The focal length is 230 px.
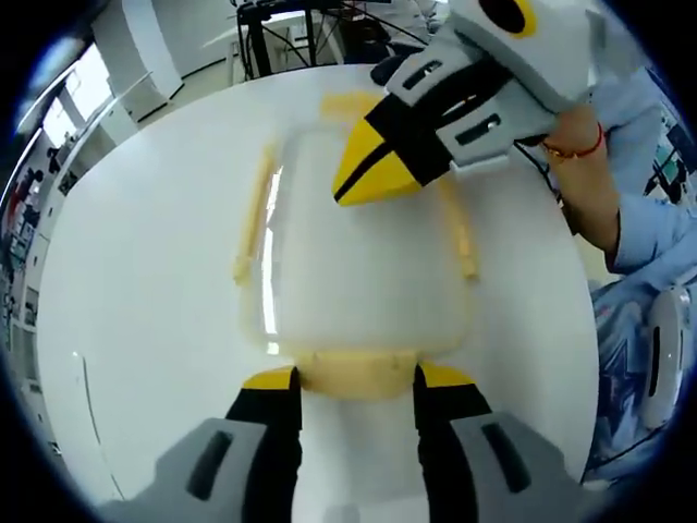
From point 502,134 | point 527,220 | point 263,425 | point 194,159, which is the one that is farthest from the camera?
point 194,159

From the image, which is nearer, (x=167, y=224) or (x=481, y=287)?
(x=481, y=287)

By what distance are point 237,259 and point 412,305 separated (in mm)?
119

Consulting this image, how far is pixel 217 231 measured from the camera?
15.5 cm

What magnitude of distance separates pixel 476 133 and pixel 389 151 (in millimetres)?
45

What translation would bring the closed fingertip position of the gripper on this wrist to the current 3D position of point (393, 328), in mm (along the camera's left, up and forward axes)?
(-25, 11, 3)

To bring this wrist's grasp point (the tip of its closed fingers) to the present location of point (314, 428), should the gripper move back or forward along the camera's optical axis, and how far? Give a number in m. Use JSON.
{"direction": "back", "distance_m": 0.020}

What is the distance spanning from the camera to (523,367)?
0.367ft

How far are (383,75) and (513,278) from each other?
27.5 cm

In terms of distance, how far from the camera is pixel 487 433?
0.044 meters

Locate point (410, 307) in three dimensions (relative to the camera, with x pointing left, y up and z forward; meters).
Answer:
(-0.033, -0.028, 0.131)

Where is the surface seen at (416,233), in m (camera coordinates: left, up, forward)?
(-0.042, 0.018, 0.150)

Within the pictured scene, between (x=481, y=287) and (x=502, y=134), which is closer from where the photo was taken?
(x=502, y=134)

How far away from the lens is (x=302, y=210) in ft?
0.519

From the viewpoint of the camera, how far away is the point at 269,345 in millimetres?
124

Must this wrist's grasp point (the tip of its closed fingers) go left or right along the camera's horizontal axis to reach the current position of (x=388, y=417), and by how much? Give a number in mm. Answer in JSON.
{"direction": "right", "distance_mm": 22}

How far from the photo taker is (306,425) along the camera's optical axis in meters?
0.105

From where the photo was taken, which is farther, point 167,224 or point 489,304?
point 167,224

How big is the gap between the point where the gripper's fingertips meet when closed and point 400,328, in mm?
31

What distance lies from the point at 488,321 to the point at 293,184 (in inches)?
6.74

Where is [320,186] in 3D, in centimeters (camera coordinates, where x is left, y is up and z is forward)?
(2.5, 5.6, 16.6)

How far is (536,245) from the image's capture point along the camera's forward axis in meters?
0.146

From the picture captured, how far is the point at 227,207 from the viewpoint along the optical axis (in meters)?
0.162

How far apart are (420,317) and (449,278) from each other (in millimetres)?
32

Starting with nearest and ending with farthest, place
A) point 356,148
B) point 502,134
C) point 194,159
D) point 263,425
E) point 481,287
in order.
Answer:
point 263,425
point 502,134
point 356,148
point 481,287
point 194,159

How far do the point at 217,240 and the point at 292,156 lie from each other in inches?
3.74

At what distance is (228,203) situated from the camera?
164 mm
